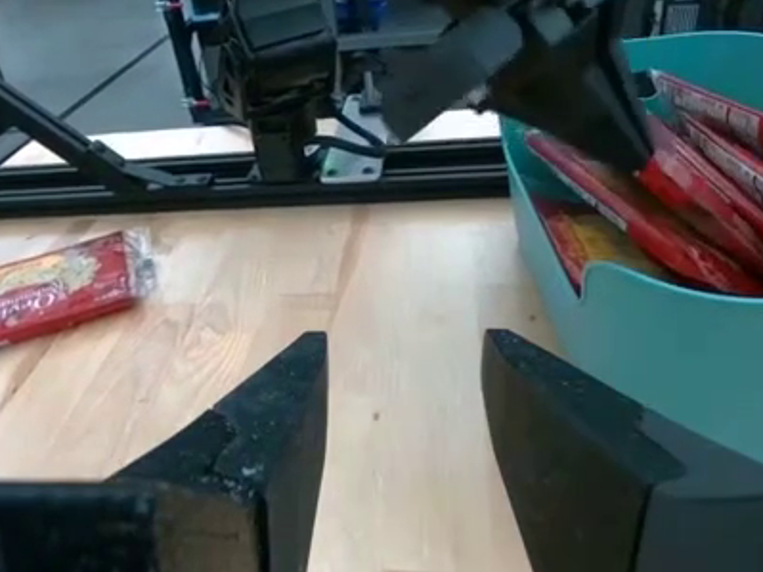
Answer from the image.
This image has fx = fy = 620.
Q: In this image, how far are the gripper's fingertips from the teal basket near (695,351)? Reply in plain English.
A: I estimate 0.167 m.
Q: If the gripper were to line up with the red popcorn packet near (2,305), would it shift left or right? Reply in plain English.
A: Easy: left.
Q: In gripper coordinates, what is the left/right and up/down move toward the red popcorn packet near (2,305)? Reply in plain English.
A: It's 0.250 m left and 0.132 m down in the gripper's frame.
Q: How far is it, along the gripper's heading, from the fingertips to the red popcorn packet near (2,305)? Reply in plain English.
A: Approx. 0.291 m.
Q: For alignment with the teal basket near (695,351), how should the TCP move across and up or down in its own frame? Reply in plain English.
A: The in-plane displacement from the gripper axis to the teal basket near (695,351) amounts to 0.118 m right and 0.059 m down.
